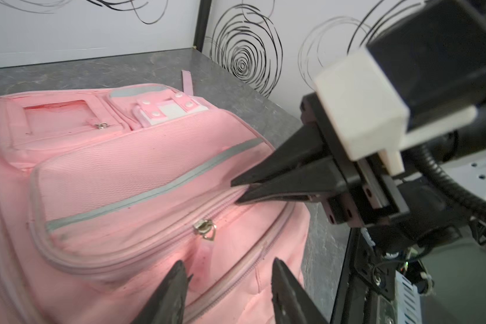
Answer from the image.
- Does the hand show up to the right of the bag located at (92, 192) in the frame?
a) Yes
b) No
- a
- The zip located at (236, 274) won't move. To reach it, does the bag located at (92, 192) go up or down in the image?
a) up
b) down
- b
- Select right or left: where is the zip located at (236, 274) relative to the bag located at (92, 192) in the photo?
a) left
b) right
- b
